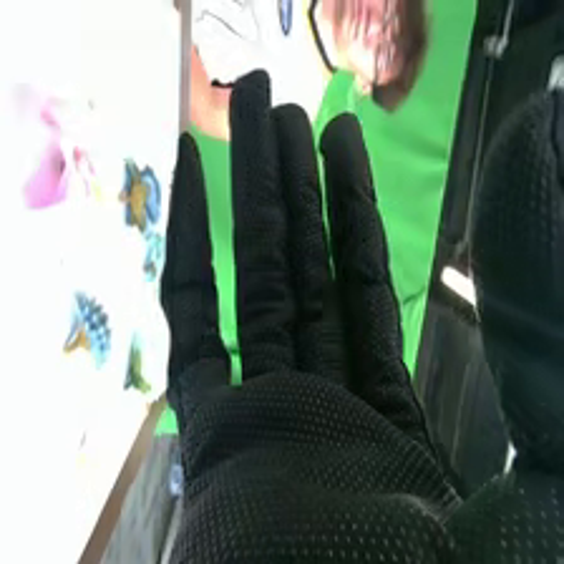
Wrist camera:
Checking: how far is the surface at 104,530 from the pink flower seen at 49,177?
0.209 m

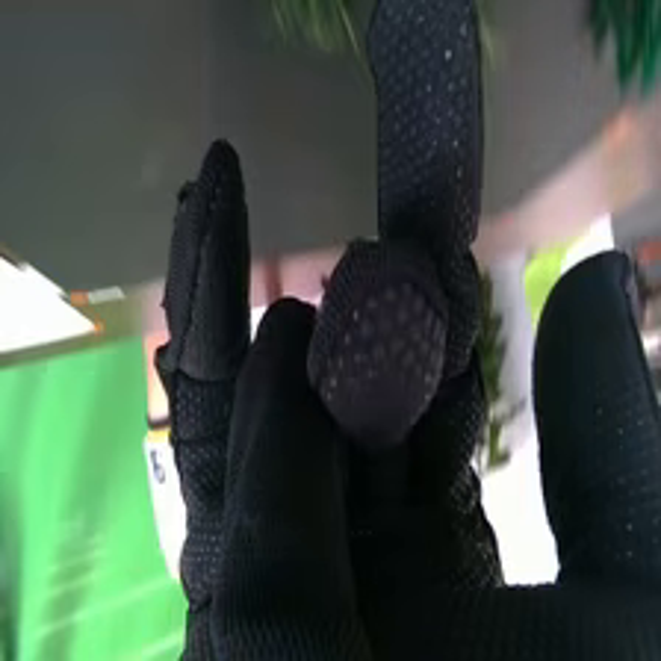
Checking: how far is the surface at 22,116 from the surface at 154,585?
1.254 m

